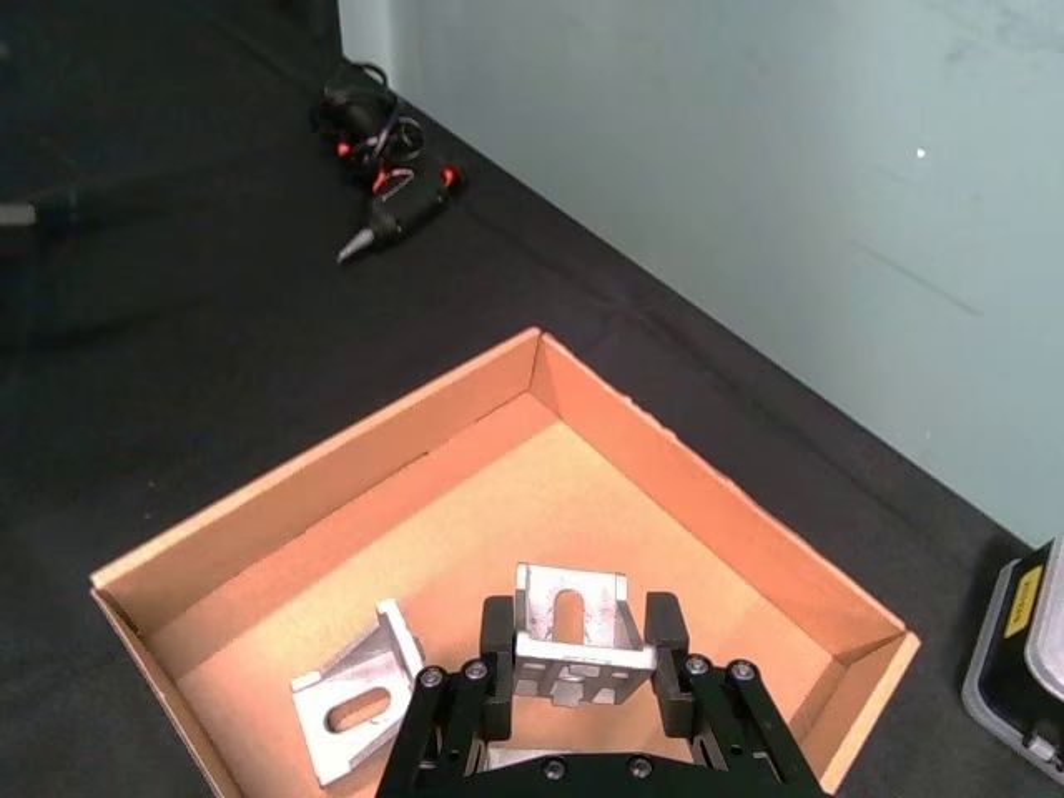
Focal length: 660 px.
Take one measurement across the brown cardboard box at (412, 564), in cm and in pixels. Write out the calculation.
Physical size ≈ 25.4 cm
Endpoints: (103, 568), (823, 559)
Size in the image = √((823 - 103)² + (568 - 559)²) = 720 px
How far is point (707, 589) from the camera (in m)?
0.279
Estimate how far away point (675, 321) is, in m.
0.392
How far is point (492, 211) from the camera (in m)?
0.439
